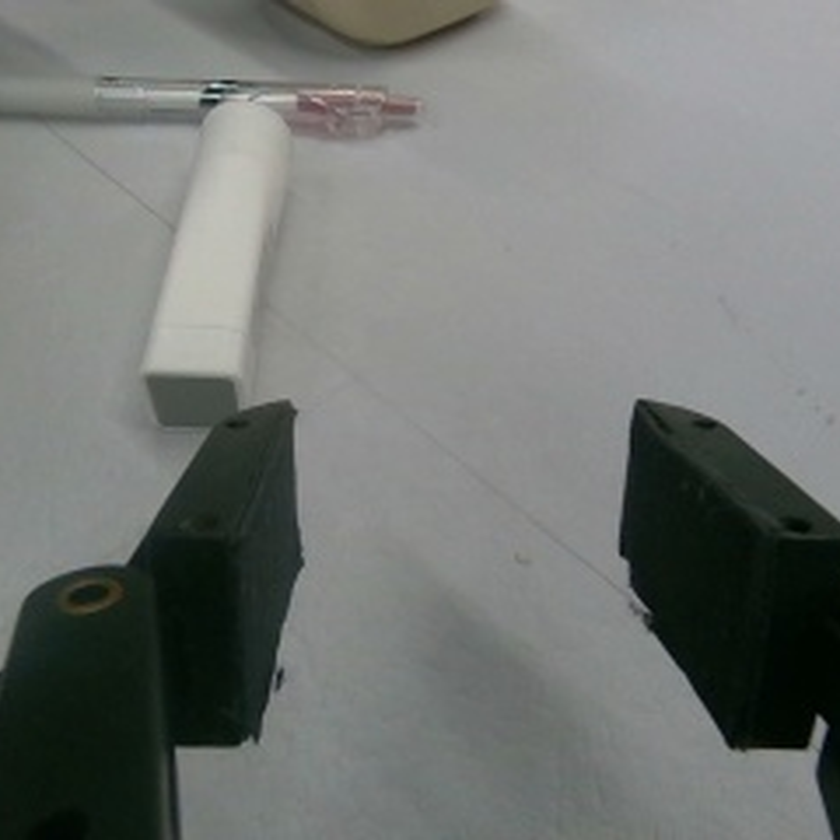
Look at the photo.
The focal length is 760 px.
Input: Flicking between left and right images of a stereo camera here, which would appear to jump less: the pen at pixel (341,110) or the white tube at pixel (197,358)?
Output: the pen
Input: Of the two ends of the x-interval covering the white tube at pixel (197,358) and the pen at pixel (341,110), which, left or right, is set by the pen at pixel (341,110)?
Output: right
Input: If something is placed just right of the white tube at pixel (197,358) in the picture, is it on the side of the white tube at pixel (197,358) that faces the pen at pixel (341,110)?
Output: yes
